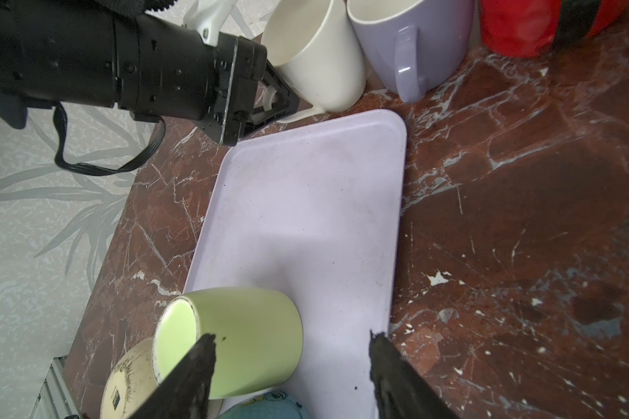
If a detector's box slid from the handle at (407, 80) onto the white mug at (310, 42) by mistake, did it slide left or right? Left
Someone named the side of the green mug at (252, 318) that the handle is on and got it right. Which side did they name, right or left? Right
